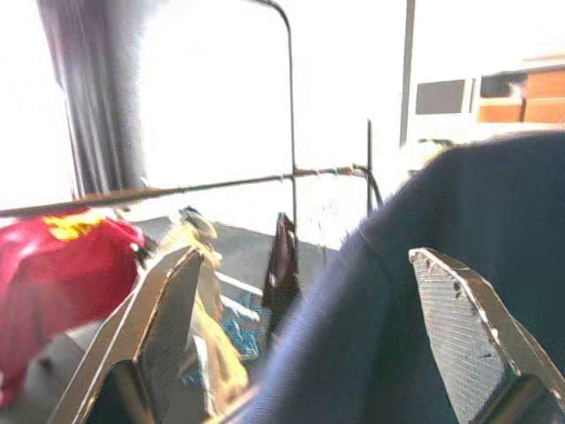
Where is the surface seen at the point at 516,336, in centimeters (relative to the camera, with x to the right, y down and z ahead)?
(4.5, 2.5, 7.0)

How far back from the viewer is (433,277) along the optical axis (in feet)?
0.320

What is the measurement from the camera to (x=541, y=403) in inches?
2.53

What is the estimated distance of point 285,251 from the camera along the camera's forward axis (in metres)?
0.828

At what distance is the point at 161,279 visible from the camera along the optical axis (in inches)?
3.27

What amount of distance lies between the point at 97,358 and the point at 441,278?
0.081 m

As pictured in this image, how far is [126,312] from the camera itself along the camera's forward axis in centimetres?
7.6

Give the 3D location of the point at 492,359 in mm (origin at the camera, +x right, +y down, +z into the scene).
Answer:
(40, 29, 70)

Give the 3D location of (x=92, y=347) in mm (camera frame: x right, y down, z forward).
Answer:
(-39, 28, 72)

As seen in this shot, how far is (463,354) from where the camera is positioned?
0.080 meters

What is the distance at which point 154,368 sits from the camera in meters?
0.072

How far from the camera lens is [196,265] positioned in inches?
4.11

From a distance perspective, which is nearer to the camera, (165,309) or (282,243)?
(165,309)

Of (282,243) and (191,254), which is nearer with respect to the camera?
(191,254)

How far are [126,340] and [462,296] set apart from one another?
0.238ft

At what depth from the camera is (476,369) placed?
7.5 centimetres

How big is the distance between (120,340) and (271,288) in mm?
761

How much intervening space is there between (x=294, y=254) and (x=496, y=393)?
2.521ft
